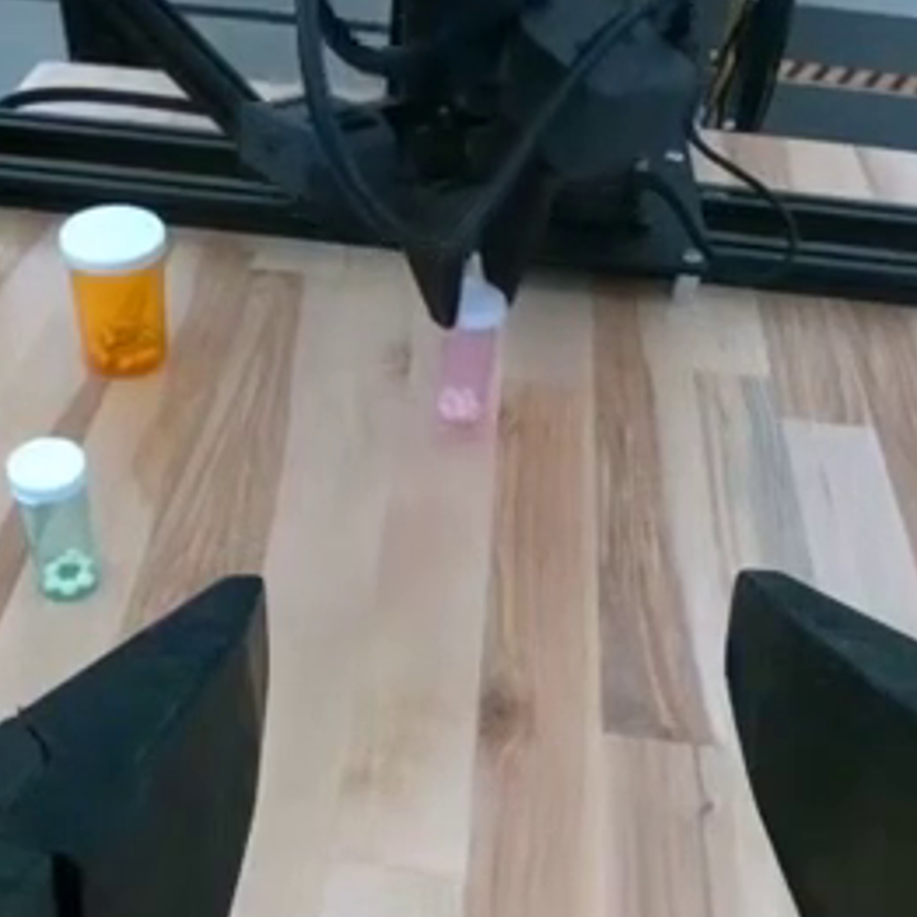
the on-screen vertical direction for getting the small orange bottle at (x=113, y=243) to the small bluish medicine bottle at (x=50, y=460) is down
Left/right direction to push the pink bottle at (x=470, y=341) to the small bluish medicine bottle at (x=50, y=460): left.
Left/right direction to push the small orange bottle at (x=113, y=243) to the pink bottle at (x=470, y=341): right.
